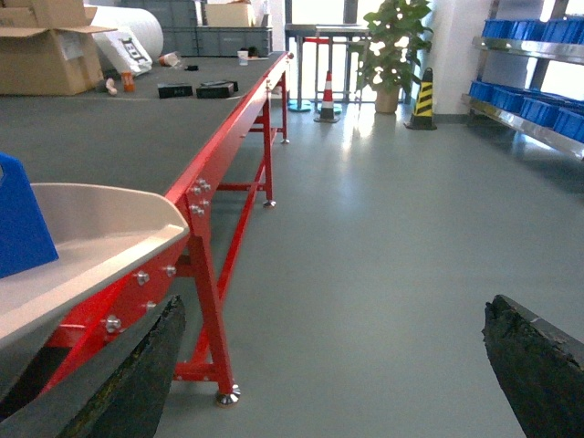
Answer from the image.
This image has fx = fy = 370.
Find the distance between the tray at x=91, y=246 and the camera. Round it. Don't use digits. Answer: Thirty centimetres.
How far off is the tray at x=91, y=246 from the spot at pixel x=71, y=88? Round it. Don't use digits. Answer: One hundred fifty-four centimetres.
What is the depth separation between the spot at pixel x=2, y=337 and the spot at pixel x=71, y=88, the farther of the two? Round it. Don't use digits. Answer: One hundred thirty-two centimetres.
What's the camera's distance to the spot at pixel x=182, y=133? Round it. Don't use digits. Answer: One hundred two centimetres.
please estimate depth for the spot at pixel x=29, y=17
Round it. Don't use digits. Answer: One hundred forty centimetres.
